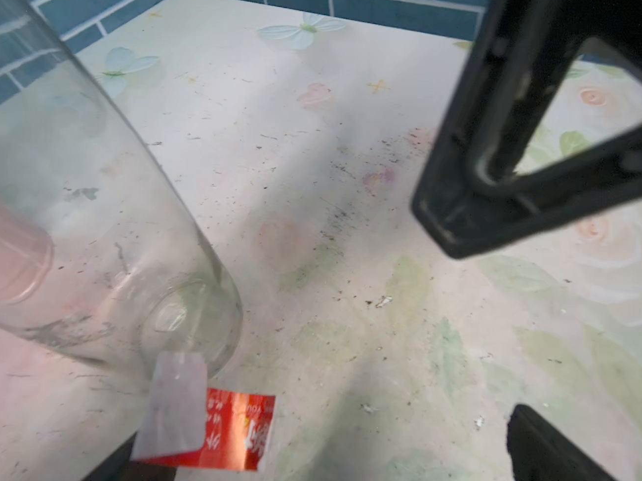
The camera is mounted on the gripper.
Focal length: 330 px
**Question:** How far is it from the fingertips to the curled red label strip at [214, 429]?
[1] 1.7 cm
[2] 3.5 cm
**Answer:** [2] 3.5 cm

